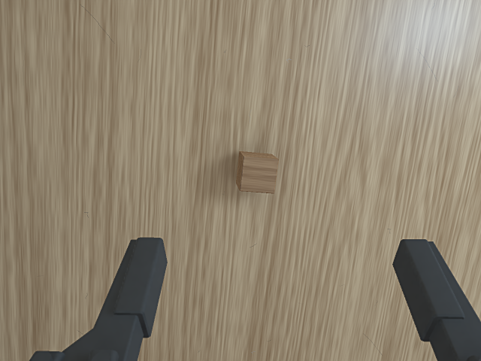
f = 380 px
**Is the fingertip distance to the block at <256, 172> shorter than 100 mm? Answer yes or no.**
No.

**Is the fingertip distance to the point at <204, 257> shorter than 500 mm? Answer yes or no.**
Yes.

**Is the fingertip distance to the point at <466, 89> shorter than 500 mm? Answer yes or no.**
Yes.

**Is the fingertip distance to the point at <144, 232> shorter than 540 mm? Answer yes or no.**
Yes.

